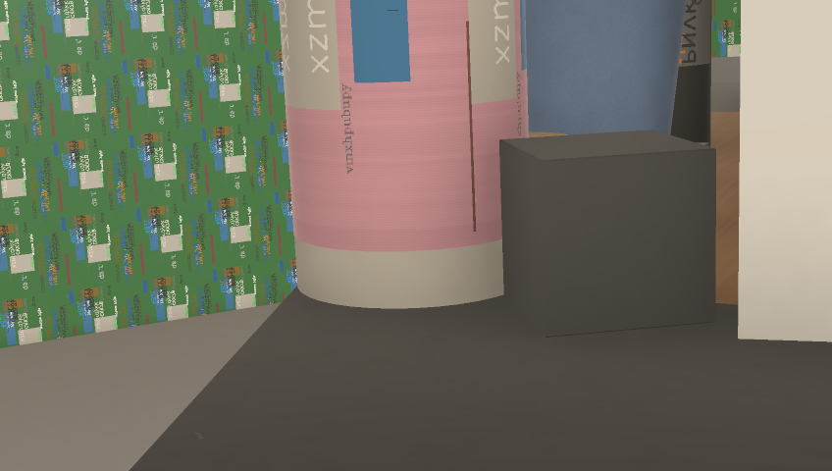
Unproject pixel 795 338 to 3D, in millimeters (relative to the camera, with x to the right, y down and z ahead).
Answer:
(85, 23, 270)

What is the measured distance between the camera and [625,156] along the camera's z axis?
275 millimetres

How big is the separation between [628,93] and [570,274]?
193 mm

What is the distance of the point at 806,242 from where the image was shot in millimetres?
265

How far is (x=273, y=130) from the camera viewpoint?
3984 mm

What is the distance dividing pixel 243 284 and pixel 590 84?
3.63 metres

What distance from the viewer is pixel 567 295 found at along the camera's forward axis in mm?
279

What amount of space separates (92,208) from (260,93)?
65.1cm

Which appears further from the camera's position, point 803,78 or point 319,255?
point 319,255

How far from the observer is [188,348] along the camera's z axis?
141.77 inches

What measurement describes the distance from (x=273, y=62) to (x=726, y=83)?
3.15 meters

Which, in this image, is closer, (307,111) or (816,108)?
(816,108)

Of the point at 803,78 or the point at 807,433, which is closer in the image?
the point at 807,433

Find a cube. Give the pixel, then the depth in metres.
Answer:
(608,231), 0.278 metres

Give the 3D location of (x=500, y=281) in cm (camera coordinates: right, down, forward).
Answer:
(2.2, 1.2, 32.0)

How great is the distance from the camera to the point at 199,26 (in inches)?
150.33

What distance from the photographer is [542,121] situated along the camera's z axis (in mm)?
469

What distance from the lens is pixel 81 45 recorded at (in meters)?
3.66
